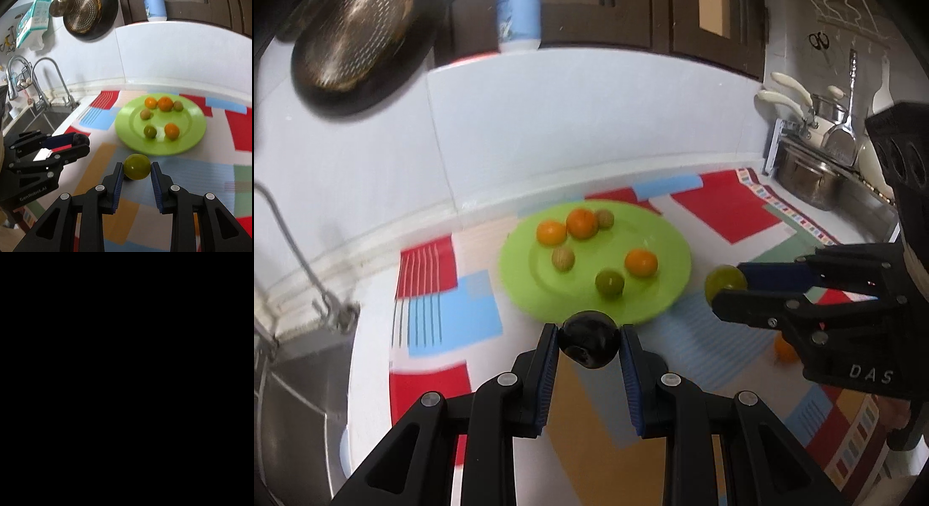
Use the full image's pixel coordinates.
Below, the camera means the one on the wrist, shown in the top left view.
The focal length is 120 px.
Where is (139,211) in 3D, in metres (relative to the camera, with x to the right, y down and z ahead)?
(0.018, 0.131, 0.149)

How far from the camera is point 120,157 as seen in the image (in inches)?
9.23

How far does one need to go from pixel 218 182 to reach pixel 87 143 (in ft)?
0.73

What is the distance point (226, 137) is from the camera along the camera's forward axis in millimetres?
203

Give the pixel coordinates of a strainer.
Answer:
(84, 15)

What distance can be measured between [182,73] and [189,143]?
22.4 cm

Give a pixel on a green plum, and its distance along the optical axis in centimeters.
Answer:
[137,168], 11.1 centimeters

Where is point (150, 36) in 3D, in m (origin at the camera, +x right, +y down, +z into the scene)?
(0.061, -0.255, 0.265)

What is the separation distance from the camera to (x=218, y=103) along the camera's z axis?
277mm

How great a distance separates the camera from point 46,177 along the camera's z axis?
0.08 metres

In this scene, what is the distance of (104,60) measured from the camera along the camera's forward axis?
377 mm

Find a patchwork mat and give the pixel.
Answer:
(251, 135)

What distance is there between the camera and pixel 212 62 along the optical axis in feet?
0.77

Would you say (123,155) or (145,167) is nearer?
(145,167)

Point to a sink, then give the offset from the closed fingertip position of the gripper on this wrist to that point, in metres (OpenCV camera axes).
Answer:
(44, 118), offset (-0.505, -0.098, 0.470)

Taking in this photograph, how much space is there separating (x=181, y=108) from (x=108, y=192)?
27.6cm

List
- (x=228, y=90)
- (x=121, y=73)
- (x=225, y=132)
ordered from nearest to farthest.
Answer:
(x=225, y=132) → (x=228, y=90) → (x=121, y=73)

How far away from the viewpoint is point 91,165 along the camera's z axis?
0.763ft

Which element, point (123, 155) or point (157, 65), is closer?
point (123, 155)

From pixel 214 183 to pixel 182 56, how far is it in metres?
0.32

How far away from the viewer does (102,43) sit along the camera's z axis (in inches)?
12.96
